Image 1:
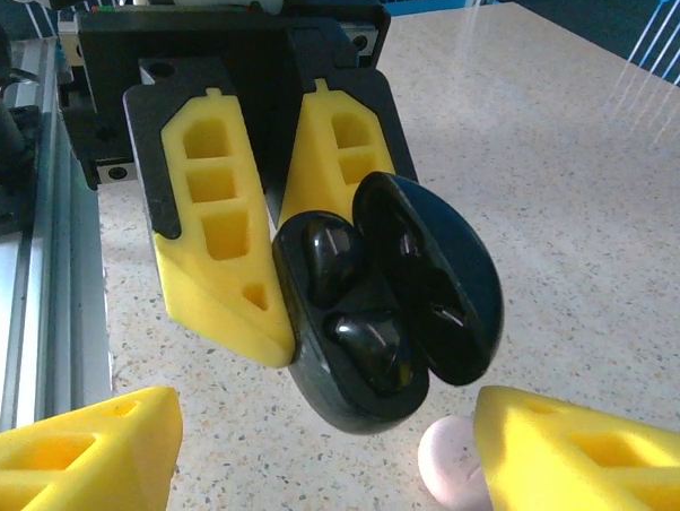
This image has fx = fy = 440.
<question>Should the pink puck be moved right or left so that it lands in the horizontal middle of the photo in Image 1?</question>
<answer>Left.</answer>
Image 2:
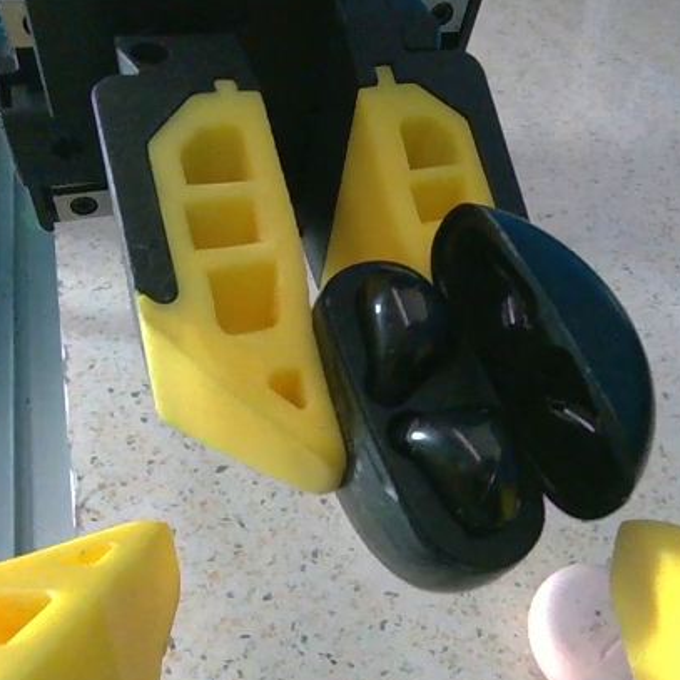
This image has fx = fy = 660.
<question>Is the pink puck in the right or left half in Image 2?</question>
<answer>Right.</answer>
